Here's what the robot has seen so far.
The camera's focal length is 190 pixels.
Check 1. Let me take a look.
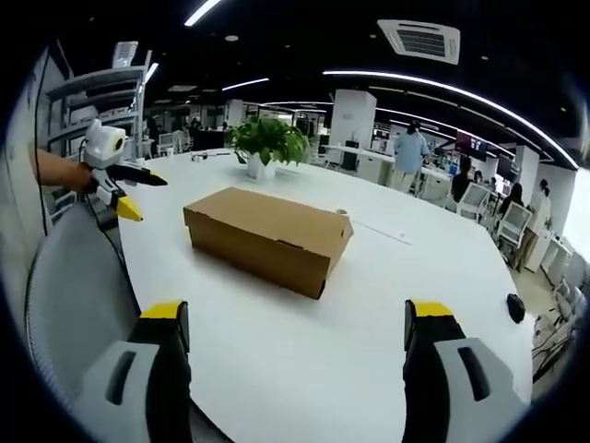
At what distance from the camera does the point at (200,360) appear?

17.1 cm

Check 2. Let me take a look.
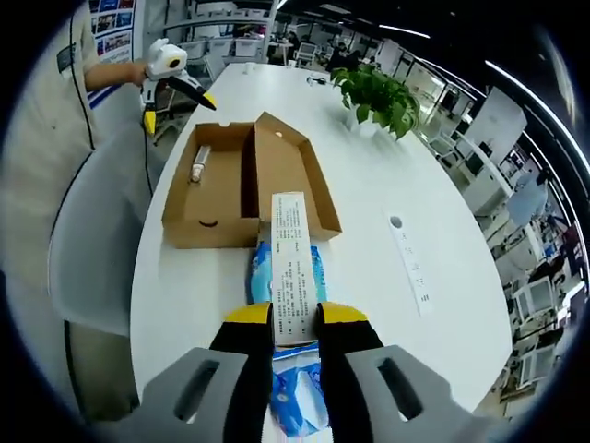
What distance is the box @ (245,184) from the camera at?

42.2 cm

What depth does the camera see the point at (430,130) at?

358.4 cm

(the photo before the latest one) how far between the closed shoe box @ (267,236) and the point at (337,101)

619.3 cm

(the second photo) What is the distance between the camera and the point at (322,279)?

29.7 cm

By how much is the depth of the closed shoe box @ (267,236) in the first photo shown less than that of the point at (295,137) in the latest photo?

21.6 cm

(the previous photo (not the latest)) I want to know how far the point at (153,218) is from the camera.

45.9 cm

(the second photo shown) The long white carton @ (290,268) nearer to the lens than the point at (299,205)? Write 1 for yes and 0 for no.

1

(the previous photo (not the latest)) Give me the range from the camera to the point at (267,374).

17.4 cm

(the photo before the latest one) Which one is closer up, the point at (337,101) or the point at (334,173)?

the point at (334,173)

